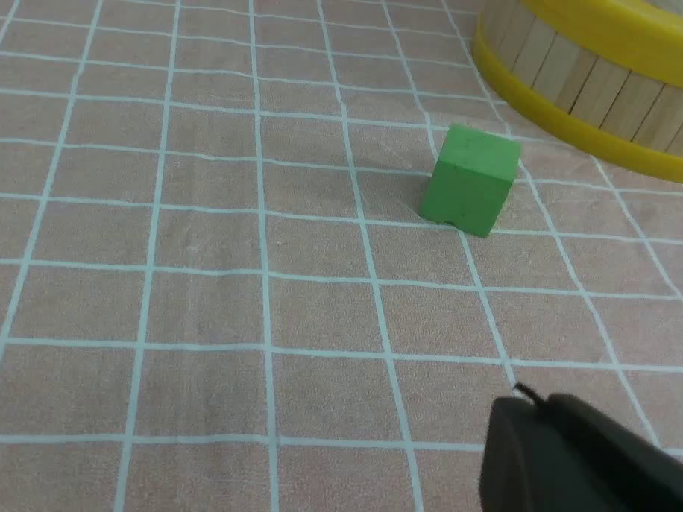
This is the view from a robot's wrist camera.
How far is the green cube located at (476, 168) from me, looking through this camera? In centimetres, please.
30.5 centimetres.
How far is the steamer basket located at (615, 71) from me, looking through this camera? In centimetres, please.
35.9 centimetres.
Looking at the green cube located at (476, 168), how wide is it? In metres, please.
Around 0.035 metres across.
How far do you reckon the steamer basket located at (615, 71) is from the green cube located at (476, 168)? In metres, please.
Best guess: 0.121 metres.
